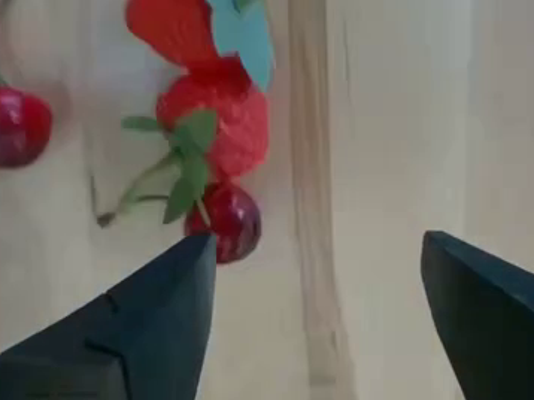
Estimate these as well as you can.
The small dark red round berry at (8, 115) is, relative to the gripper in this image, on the left.
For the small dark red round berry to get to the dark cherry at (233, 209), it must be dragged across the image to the right.
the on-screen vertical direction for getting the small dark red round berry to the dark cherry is down
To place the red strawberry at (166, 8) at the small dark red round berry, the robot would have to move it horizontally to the left in the image.
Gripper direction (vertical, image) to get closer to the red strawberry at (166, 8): up.
